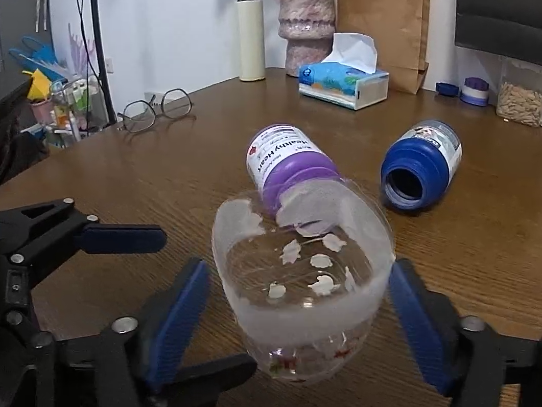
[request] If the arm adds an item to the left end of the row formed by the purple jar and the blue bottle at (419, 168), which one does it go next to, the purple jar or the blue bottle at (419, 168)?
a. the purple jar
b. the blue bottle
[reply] a
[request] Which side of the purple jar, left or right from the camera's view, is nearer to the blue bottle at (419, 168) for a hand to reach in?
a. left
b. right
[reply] b
